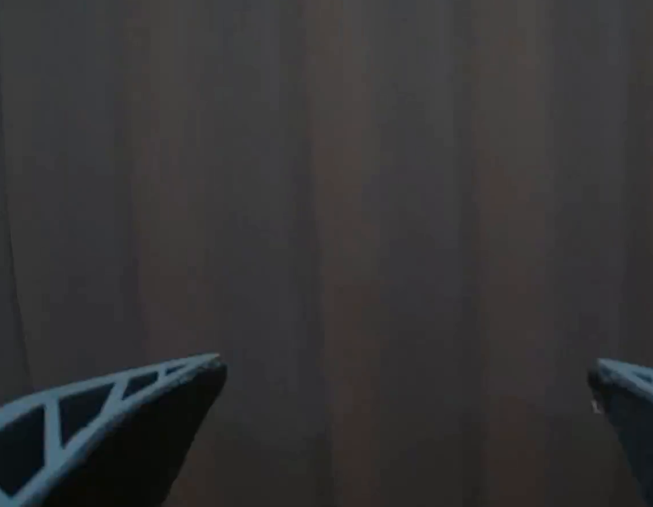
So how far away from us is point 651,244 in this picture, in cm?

Roughly 68.3 cm.

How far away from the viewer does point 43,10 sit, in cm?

Point 43,10 sits about 80.7 cm away.

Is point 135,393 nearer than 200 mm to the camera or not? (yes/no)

yes

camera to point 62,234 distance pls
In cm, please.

I'd say 86.1 cm.

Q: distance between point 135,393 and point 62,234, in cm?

Just about 84.6 cm.

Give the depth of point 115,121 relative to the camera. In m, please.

Maybe 0.819 m.

